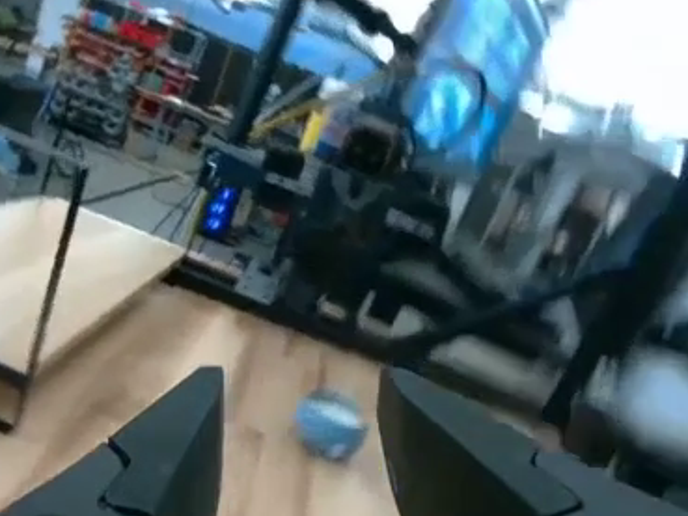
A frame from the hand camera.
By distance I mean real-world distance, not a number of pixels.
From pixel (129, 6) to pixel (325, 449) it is 3564mm.
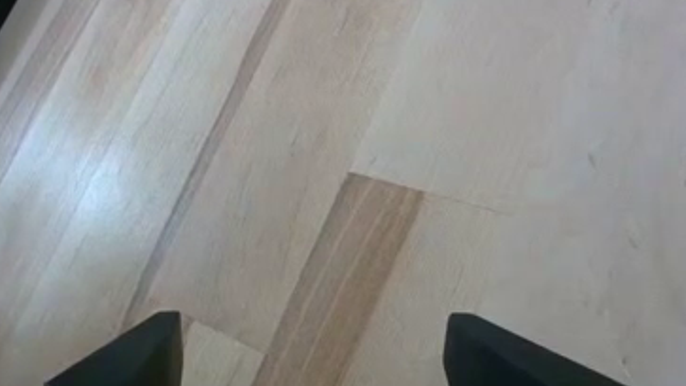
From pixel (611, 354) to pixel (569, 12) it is 85mm.
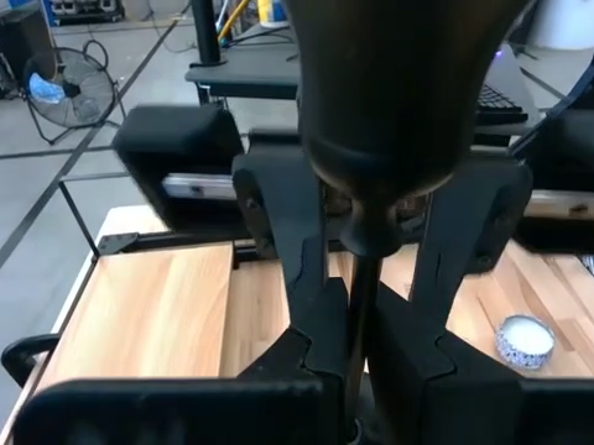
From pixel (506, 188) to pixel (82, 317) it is 539mm.
